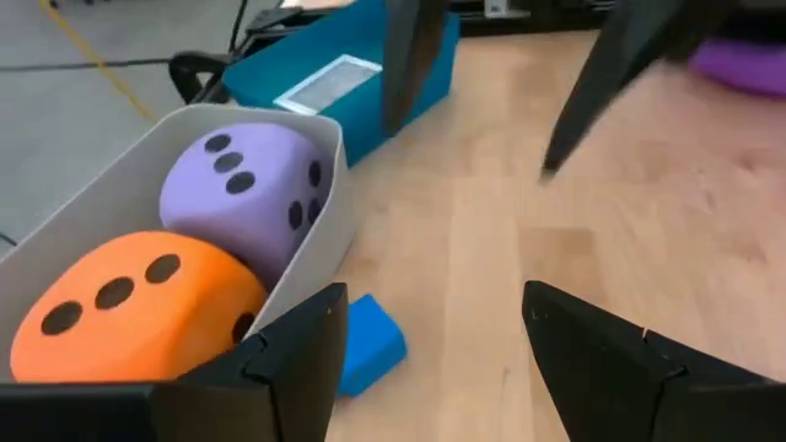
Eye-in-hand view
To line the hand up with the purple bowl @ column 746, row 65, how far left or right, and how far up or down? 26.3 centimetres right, then 6.7 centimetres up
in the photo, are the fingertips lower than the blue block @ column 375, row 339 no
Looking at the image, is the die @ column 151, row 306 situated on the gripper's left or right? left
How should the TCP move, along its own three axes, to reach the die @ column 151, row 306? 11.6 centimetres left, then 3.6 centimetres down, then 5.1 centimetres forward
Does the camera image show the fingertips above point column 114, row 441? yes
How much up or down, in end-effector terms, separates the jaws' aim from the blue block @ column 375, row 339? 6.8 centimetres down
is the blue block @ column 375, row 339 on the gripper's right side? no
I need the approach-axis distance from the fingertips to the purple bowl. 23.7 centimetres
